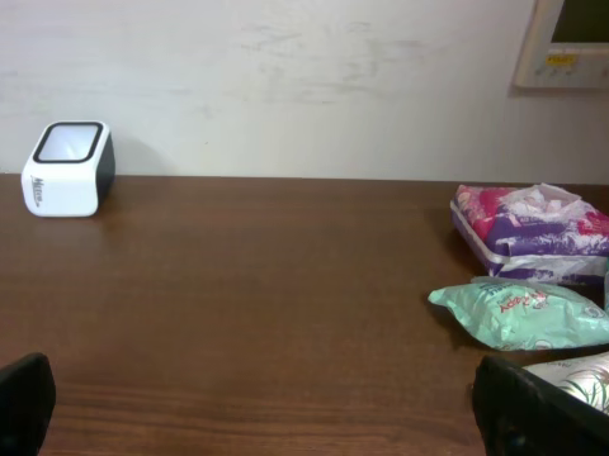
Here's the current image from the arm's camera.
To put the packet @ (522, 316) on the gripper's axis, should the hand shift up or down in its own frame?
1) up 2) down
2
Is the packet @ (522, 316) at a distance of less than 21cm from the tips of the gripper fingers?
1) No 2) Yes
1
